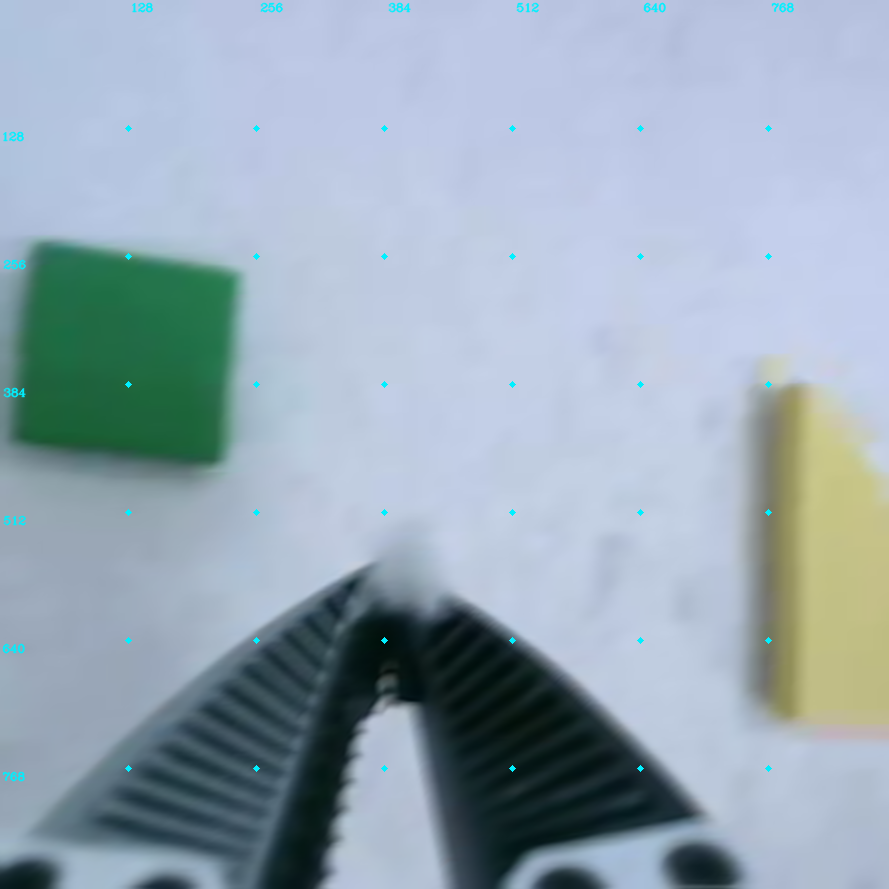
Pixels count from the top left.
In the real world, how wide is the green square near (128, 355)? about 3.6 centimetres
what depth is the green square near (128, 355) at about 14.7 centimetres
